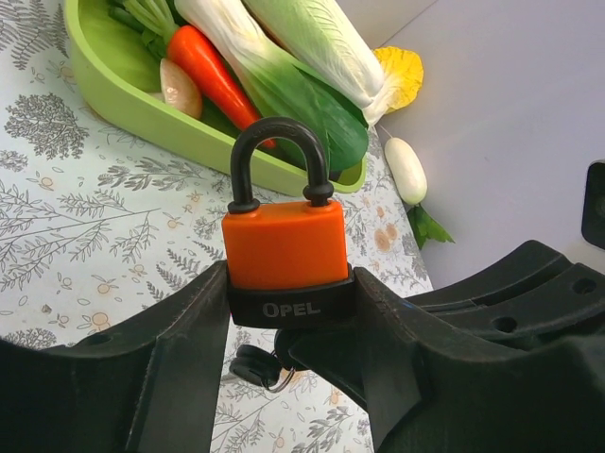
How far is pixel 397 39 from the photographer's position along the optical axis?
717 mm

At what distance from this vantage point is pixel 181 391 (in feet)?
0.290

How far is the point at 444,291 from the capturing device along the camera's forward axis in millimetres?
167

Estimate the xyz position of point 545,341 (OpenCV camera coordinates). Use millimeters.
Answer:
(92, 41, 134)

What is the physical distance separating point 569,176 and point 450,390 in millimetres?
639

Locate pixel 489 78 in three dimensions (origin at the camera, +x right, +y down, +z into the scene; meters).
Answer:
(0.325, -0.254, 0.615)

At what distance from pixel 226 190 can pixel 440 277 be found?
1.528ft

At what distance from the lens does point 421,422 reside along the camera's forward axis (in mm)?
71

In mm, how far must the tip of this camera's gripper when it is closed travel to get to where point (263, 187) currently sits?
318

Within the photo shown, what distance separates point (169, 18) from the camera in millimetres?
351

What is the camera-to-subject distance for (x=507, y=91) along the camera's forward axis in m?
0.600

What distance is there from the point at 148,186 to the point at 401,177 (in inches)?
18.59

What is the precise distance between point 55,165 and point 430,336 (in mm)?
327

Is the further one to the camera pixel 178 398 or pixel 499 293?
pixel 499 293

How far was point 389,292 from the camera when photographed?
4.45 inches

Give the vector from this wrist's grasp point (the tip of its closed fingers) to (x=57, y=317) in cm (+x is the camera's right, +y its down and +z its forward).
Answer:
(-17.3, 4.6, 11.9)

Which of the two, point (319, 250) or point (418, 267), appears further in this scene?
point (418, 267)

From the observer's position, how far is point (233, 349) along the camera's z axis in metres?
0.357

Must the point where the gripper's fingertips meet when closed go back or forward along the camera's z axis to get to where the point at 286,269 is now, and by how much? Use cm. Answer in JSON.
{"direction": "back", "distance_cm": 2.0}

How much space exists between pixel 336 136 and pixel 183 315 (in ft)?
0.986

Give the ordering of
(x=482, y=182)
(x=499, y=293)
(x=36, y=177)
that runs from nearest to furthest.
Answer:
(x=499, y=293) < (x=36, y=177) < (x=482, y=182)

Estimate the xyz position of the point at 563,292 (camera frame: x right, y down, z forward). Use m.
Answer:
(0.103, 0.024, 0.140)

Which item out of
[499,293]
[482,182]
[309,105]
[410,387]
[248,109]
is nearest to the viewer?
[410,387]

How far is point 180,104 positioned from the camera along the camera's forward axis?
12.93 inches

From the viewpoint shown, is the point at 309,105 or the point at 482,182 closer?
the point at 309,105

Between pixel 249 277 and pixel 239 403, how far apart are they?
0.258 m

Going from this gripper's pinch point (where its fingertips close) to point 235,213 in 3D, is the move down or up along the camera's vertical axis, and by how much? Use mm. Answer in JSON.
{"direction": "up", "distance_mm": 24}
